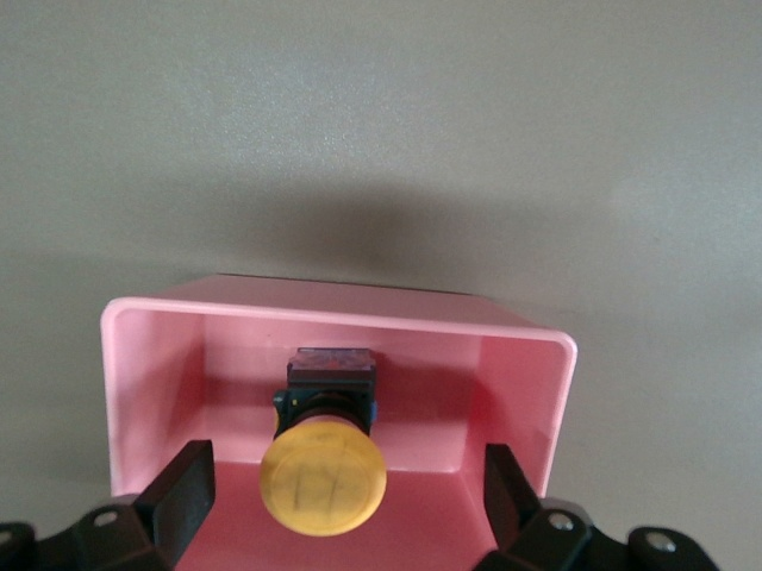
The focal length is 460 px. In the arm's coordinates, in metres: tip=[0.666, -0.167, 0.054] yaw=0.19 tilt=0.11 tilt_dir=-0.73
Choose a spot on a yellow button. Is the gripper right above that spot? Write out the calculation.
Yellow button: at (322, 481)
Going straight down, the gripper lands at: (353, 454)
Gap right in the picture ~ -0.009 m
Gap up in the picture ~ 0.009 m, after correcting for the viewing angle (in raw pixels, the point is below the landing spot)
Picture right, in the arm's axes = (cos(yaw), sin(yaw)) = (cos(0.19), sin(0.19)) = (0.982, 0.189)
Picture up, in the arm's axes = (-sin(yaw), cos(yaw)) = (-0.189, 0.982)
Move = gap right * picture right + gap up * picture up = -0.009 * (0.982, 0.189) + 0.009 * (-0.189, 0.982) = (-0.011, 0.007) m
Goal = tip + move = (0.666, -0.167) + (-0.011, 0.007) = (0.655, -0.160) m
Distance to move = sqrt((-0.011)**2 + 0.007**2) = 0.013 m
Lined up (within 0.02 m)? 0.013 < 0.02, so yes
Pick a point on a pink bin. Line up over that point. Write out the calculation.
Pink bin: at (333, 314)
Going straight down, the gripper lands at: (353, 454)
Gap right in the picture ~ -0.005 m
Gap up in the picture ~ 0.056 m
Picture right, in the arm's axes = (cos(yaw), sin(yaw)) = (cos(0.19), sin(0.19)) = (0.982, 0.189)
Picture up, in the arm's axes = (-sin(yaw), cos(yaw)) = (-0.189, 0.982)
Move = gap right * picture right + gap up * picture up = -0.005 * (0.982, 0.189) + 0.056 * (-0.189, 0.982) = (-0.015, 0.054) m
Goal = tip + move = (0.666, -0.167) + (-0.015, 0.054) = (0.651, -0.113) m
Distance to move = sqrt((-0.015)**2 + 0.054**2) = 0.056 m
Lined up already (within 0.02 m)? 0.056 >= 0.02, so no
